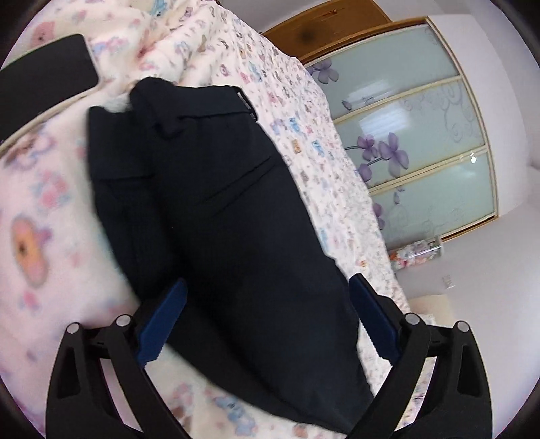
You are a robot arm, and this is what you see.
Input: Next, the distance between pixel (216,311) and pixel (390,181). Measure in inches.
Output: 91.7
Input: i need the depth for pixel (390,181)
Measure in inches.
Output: 77.0
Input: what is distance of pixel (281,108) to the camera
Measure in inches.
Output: 16.9
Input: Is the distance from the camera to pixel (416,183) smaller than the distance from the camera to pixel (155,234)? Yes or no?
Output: no
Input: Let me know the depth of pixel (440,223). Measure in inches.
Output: 72.7
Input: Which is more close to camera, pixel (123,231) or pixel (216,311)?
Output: pixel (123,231)
